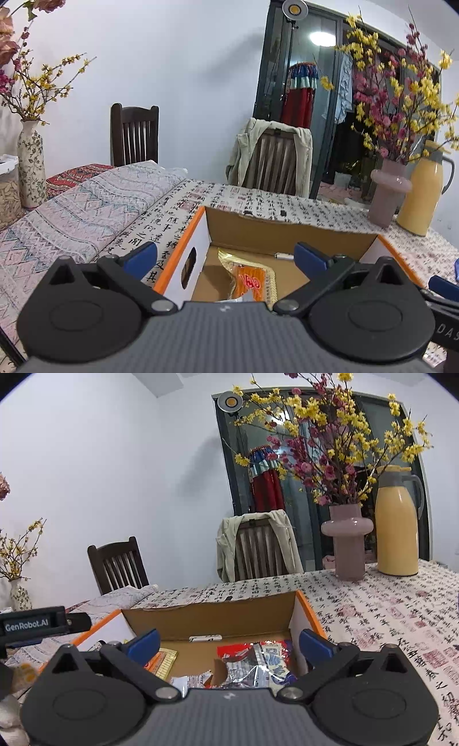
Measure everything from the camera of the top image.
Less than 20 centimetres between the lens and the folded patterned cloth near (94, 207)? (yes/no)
No
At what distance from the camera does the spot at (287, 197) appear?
66.1 centimetres
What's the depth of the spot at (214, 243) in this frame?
35.4 centimetres
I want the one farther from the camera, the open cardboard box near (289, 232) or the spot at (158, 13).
The spot at (158, 13)
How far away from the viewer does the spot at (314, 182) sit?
207.7 centimetres
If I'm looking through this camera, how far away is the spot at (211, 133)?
183.4 centimetres
